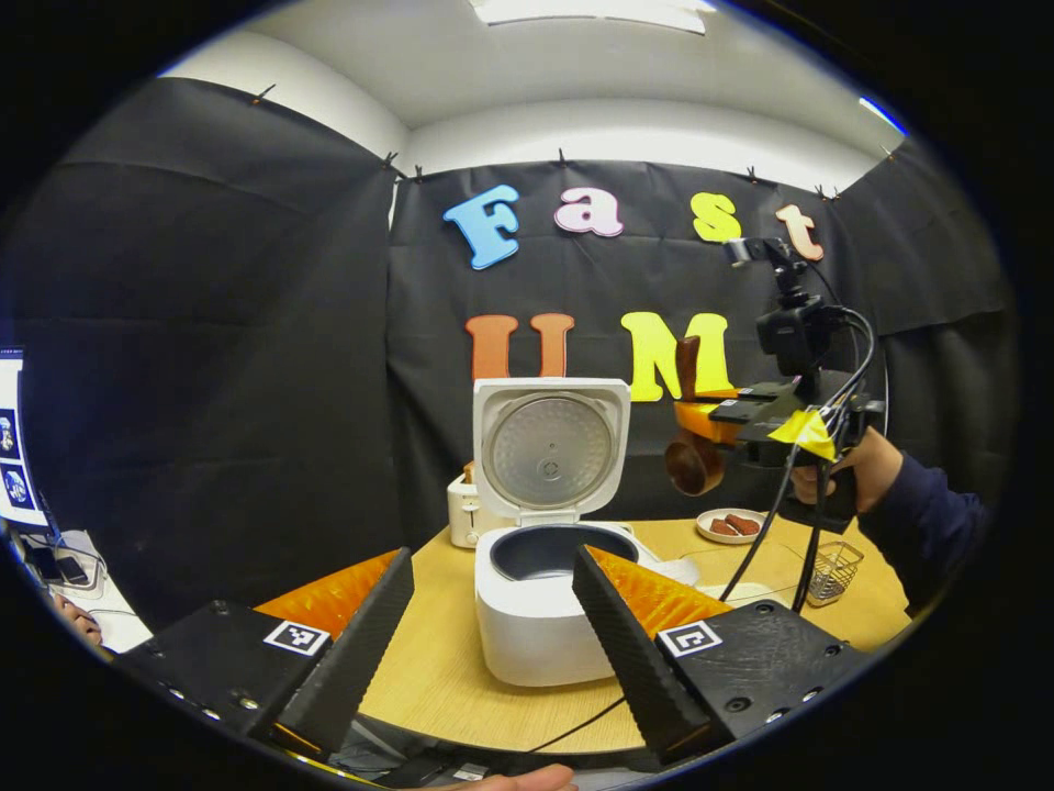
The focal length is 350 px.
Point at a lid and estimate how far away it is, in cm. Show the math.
Pixel: (549, 419)
Edges: (474, 450), (624, 450)
Size in pixels = 624 − 474 = 150 px
Physical size ≈ 21.6 cm
Distance = focal length × physical size / size in pixels = 350 × 21.6 / 150 = 50.4 cm
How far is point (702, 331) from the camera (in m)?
0.918
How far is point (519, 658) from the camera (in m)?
0.237
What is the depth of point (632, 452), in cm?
94.6
